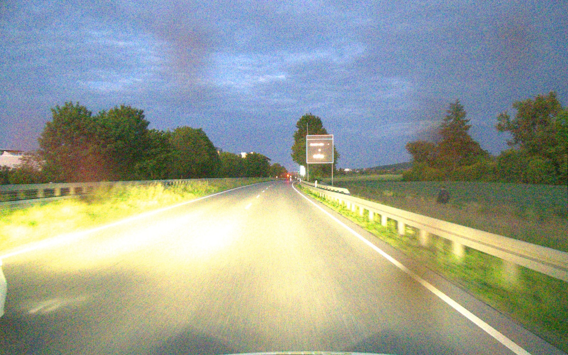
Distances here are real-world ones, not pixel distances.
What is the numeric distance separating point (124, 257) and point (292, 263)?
3129 mm

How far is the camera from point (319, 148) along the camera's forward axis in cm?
6510

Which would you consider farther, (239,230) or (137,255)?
(239,230)

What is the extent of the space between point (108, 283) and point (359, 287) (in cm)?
351

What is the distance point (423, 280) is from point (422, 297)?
962 millimetres

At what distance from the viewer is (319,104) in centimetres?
6477

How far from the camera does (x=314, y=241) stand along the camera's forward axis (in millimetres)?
11185

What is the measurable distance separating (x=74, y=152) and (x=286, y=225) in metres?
43.2

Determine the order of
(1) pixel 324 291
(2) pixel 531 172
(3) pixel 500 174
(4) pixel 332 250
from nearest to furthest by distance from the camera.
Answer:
(1) pixel 324 291
(4) pixel 332 250
(2) pixel 531 172
(3) pixel 500 174

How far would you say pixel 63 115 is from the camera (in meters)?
51.7

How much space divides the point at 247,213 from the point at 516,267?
13564 mm

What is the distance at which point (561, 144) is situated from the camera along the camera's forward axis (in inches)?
2684

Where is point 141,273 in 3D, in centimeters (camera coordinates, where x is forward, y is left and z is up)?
(746, 230, -147)

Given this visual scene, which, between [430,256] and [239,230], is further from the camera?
[239,230]

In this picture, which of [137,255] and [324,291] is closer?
[324,291]

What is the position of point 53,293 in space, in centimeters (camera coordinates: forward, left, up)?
(614, 303, -146)

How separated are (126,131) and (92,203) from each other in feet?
129

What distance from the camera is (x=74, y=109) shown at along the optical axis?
177 feet

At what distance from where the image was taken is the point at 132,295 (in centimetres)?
603

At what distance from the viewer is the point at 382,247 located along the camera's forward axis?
34.0ft

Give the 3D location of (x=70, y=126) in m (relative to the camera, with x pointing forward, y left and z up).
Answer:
(52.77, 24.11, 5.10)

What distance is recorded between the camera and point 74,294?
615 cm

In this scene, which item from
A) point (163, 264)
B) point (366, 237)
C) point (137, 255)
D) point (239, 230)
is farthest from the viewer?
point (239, 230)
